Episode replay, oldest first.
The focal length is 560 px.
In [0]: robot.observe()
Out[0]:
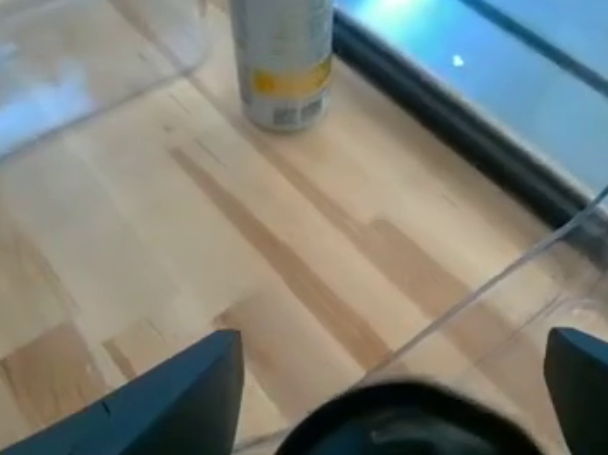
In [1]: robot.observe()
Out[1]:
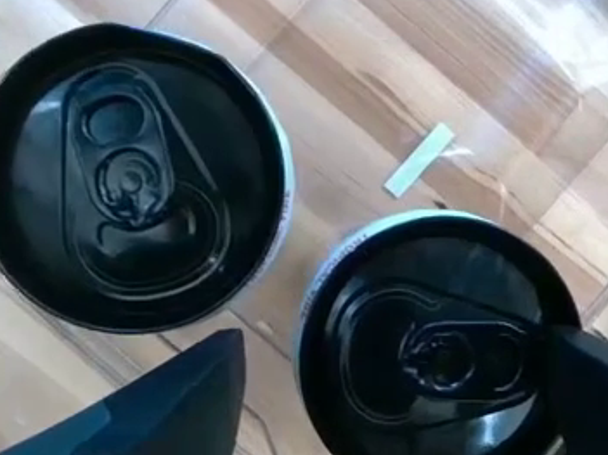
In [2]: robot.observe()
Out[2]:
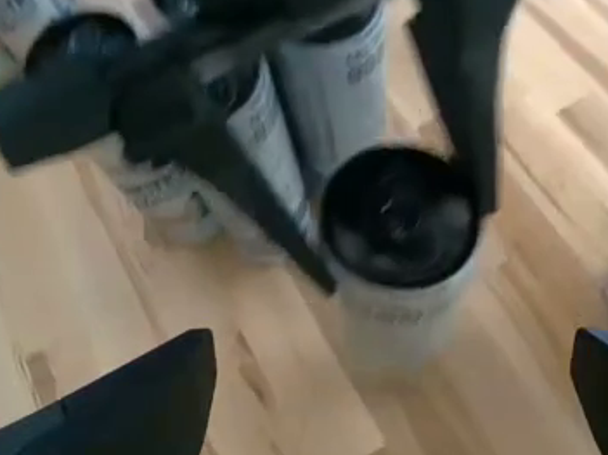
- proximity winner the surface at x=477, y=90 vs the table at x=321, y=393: The surface at x=477, y=90.
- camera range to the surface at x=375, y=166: 19.1 cm.
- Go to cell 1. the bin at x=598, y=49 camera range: 24.9 cm.
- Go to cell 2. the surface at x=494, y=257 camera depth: 35.5 cm.
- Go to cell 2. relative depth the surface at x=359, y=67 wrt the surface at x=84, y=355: -10.6 cm.
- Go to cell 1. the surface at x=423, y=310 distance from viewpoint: 10.4 cm.
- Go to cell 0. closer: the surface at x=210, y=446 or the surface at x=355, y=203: The surface at x=210, y=446.
